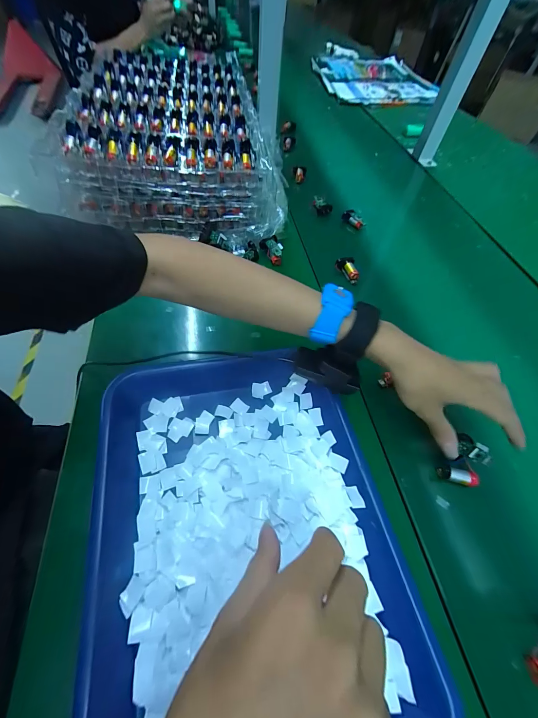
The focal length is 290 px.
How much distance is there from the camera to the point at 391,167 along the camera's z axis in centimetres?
80.9

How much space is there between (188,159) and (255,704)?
0.54 m

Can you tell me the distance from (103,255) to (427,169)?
87.2cm

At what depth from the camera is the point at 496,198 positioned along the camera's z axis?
0.70 m

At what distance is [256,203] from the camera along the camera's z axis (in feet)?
1.50

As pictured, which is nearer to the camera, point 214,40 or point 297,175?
point 297,175

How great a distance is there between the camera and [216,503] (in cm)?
27.3

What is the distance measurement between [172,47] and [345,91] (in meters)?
0.80

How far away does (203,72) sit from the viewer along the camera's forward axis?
2.043ft

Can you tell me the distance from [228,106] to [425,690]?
0.82 meters

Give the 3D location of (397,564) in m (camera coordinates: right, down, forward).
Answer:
(0.110, 0.176, 0.257)

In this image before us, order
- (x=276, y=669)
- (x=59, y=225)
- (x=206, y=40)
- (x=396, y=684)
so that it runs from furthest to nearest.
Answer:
(x=206, y=40) → (x=396, y=684) → (x=59, y=225) → (x=276, y=669)

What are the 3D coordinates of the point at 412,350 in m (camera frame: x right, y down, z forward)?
(0.133, -0.008, 0.271)

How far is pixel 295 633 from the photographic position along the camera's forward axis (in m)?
0.12

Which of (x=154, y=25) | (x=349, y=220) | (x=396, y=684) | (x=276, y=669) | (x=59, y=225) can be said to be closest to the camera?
(x=276, y=669)

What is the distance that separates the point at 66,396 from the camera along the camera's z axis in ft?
1.86

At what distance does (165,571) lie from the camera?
9.70 inches

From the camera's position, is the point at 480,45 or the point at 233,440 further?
the point at 480,45

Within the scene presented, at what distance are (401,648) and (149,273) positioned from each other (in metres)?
0.37

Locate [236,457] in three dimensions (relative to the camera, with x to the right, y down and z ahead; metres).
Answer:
(-0.034, 0.102, 0.303)

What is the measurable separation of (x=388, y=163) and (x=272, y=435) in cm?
88.3

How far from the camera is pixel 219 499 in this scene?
0.904 feet

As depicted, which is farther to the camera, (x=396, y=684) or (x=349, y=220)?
(x=349, y=220)
